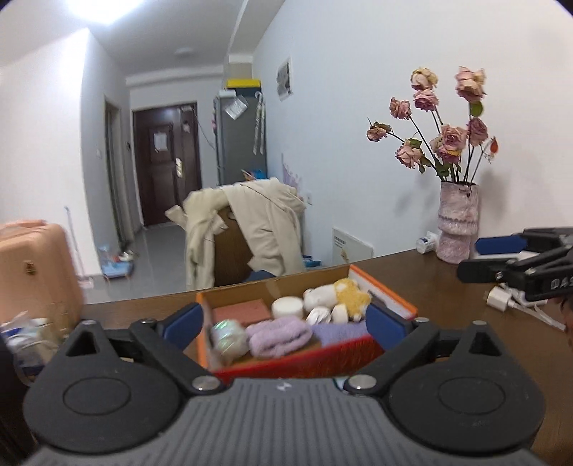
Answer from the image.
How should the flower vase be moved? Slowly and upright, gripping its body.
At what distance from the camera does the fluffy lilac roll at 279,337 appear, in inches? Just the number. 16.0
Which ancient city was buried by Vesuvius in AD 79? Pompeii was buried by the eruption of Vesuvius in AD 79.
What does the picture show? An open box of soft-looking, pastel-coloured items sits on a brown table in a white-walled room, with black gripper parts in front.
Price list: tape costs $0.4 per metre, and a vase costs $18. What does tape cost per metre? $0.4 per metre.
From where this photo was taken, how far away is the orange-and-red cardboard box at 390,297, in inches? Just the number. 17.5
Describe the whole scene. A brown table holds an open orange-and-red box filled with soft-looking items, and a tall vase of pink flowers stands to the right. Behind the table is a chair draped with a pale coat, with white walls and a dark door further back. Black gripper parts reach in from the bottom and right edges.
